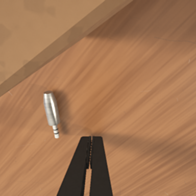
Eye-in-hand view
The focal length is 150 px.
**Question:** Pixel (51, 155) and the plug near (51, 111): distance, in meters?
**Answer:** It's about 0.053 m.

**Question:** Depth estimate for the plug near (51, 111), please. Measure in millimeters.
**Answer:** Close to 98 mm.

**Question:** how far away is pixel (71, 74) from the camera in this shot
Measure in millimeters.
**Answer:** Its depth is about 94 mm.

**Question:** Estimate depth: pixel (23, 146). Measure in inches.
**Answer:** I'd estimate 4.9 in.

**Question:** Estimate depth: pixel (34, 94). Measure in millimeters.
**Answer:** Close to 102 mm.

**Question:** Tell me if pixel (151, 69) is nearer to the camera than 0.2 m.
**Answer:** yes

